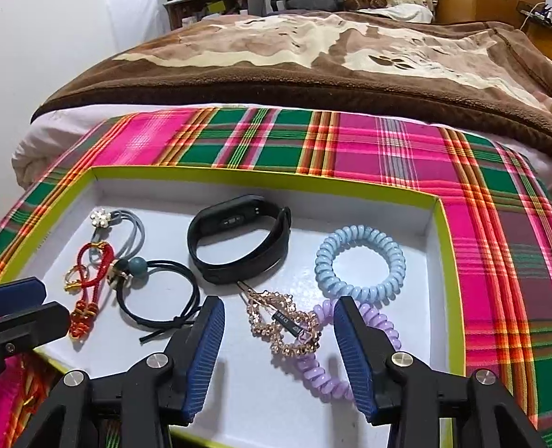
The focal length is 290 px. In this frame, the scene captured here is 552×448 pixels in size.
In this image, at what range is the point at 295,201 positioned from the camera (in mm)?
189

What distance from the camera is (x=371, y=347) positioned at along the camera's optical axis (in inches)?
3.24

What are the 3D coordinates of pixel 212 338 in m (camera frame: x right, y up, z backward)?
(-0.023, -0.042, -0.099)

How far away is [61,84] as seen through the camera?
113.8 cm

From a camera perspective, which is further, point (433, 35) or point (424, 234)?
point (433, 35)

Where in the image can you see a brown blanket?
(326, 69)

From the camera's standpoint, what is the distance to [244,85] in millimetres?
436

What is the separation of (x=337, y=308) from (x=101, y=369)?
134mm

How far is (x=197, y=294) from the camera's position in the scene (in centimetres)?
15.8

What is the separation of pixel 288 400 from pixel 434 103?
0.428 m

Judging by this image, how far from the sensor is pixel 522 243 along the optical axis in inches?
6.43

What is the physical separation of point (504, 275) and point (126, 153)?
36.4 cm

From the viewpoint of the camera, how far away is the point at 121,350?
0.137m

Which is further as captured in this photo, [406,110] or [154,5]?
[154,5]

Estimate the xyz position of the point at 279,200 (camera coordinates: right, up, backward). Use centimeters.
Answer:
(0.2, 1.6, -19.1)

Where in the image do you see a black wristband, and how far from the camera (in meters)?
(239,239), 0.188 meters

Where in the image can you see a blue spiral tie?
(360, 263)

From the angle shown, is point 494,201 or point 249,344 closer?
point 249,344

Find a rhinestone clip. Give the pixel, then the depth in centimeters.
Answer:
(284, 326), 13.2 centimeters

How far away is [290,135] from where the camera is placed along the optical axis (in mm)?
274

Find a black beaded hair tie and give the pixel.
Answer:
[158,292]

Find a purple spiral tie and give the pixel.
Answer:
[318, 371]

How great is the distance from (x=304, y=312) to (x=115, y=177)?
189 mm
